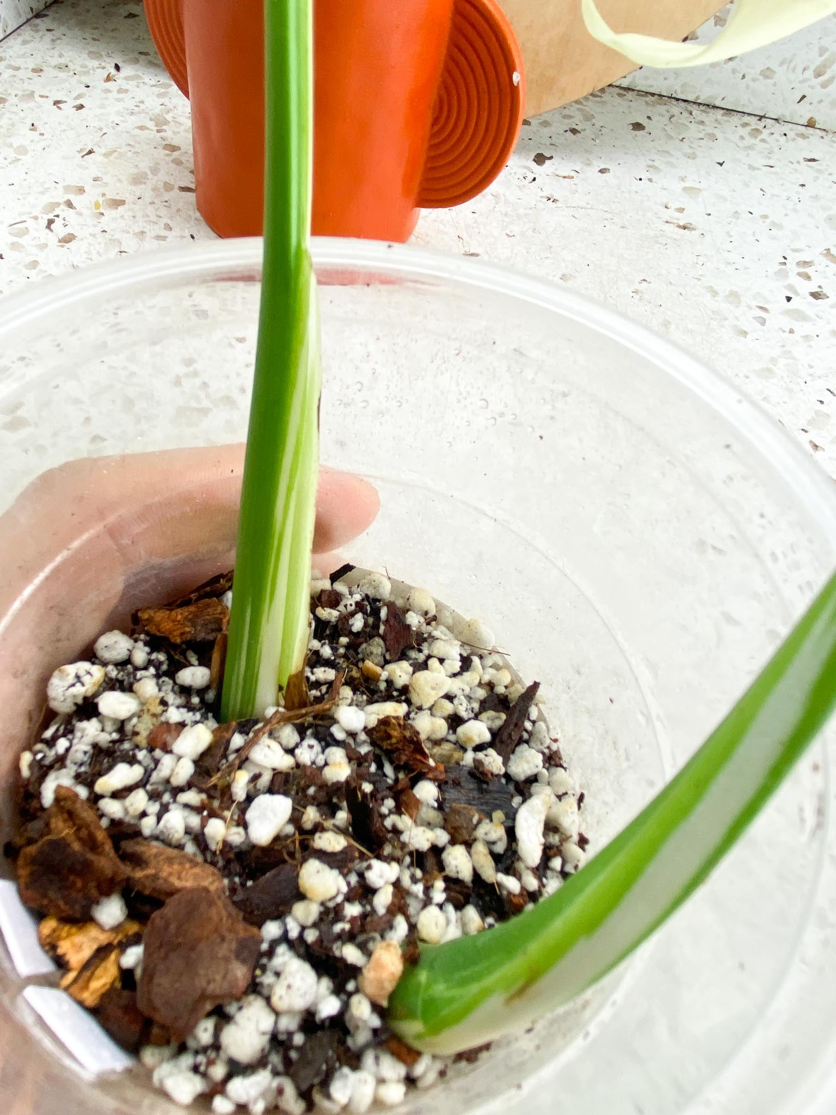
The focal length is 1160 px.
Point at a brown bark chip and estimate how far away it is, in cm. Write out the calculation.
Position in the image: (194, 959)
Endpoints: (163, 1025), (224, 898)
Apparent size = √((224 - 163)² + (1025 - 898)²) = 141 px
Real size ≈ 2.2 cm
Distance from the camera = focal length × real size / apparent size = 1160 × 2.2 / 141 = 18.1 cm
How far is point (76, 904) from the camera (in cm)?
18.9
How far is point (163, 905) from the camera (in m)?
0.190
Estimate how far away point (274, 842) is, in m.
0.198
